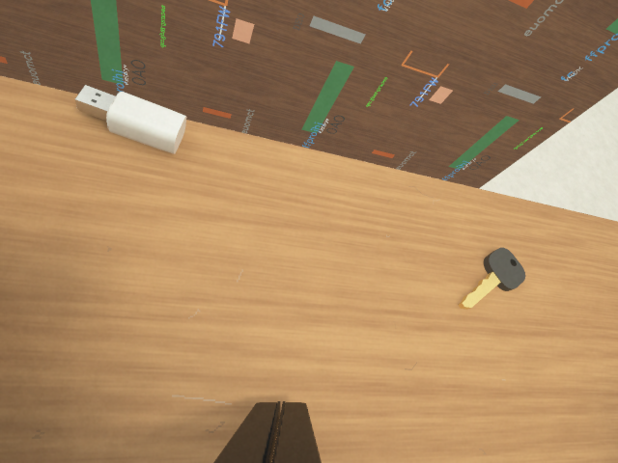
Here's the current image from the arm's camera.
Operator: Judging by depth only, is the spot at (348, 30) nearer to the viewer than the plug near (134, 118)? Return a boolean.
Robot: false
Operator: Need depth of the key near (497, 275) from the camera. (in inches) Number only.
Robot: 7.1
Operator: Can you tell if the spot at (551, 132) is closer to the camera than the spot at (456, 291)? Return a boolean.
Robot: false
